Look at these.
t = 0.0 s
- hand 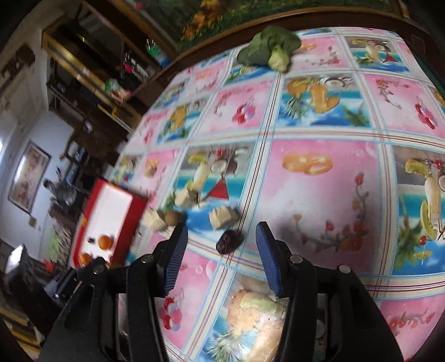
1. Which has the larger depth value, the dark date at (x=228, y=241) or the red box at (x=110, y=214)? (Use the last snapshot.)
red box
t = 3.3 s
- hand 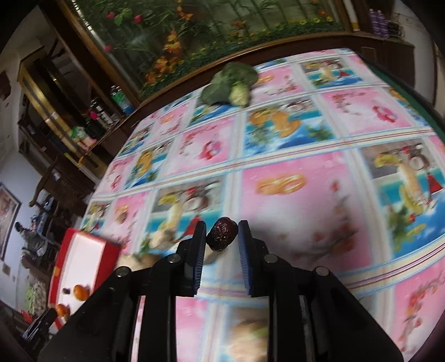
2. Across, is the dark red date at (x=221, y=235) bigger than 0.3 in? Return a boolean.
true
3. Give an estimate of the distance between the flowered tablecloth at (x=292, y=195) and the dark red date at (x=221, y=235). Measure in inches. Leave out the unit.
3.4
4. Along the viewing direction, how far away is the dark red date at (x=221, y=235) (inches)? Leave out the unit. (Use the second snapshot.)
4.6
